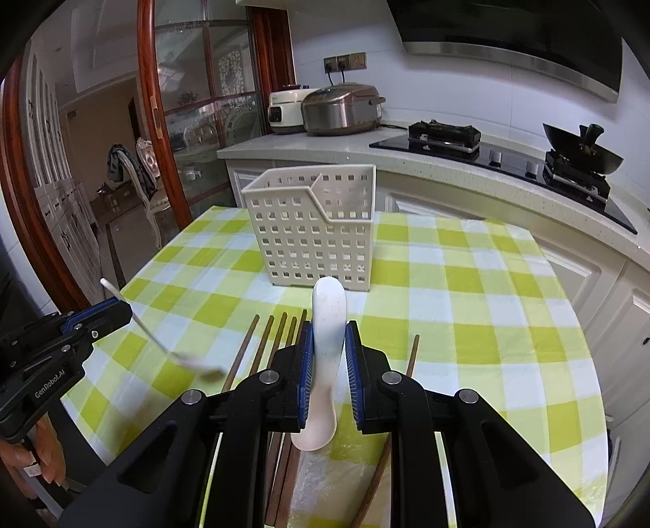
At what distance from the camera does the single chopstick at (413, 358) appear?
Around 0.242 meters
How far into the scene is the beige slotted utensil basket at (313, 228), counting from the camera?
Around 0.281 meters
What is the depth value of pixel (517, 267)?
Around 0.334 meters
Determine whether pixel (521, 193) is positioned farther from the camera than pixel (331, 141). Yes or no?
No
